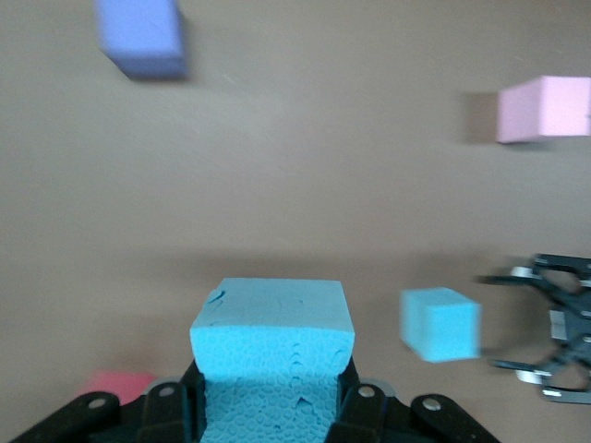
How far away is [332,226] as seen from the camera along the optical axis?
0.408 m

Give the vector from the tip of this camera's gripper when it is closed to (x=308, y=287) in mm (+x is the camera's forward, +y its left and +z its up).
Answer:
(14, -16, 31)

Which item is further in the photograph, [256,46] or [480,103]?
[480,103]

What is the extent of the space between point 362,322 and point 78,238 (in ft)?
1.070

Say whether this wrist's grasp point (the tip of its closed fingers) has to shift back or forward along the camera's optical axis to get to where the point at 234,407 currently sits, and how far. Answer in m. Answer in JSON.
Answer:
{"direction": "back", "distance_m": 0.028}

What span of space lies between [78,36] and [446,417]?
1.381 ft

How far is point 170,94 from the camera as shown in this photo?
361mm

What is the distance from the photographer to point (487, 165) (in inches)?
16.99

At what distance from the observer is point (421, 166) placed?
0.417 metres

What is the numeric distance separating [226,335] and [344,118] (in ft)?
1.041

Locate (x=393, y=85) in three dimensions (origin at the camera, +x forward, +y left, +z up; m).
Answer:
(0.400, -0.107, 0.157)

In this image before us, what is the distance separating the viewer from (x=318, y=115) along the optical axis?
39.0 cm

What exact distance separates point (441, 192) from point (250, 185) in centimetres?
22.6

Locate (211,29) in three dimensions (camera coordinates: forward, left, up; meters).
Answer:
(0.359, 0.087, 0.198)

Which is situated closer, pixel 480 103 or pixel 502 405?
pixel 480 103

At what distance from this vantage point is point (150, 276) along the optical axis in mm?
380

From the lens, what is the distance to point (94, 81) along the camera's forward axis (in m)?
0.347

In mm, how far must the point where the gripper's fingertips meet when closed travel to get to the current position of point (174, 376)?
286

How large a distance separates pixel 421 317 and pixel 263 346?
11.88 inches

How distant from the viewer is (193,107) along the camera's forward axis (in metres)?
0.366

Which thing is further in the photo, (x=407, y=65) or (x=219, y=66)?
(x=407, y=65)

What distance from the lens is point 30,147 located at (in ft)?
1.132

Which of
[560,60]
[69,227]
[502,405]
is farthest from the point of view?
[502,405]

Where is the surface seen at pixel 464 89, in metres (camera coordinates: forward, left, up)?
(0.415, -0.194, 0.159)

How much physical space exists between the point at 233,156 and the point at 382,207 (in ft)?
0.586

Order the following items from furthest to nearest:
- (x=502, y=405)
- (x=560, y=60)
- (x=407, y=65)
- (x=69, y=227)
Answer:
(x=502, y=405)
(x=560, y=60)
(x=407, y=65)
(x=69, y=227)

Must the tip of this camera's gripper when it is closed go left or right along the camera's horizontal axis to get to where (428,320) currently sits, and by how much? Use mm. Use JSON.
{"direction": "right", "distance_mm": 147}
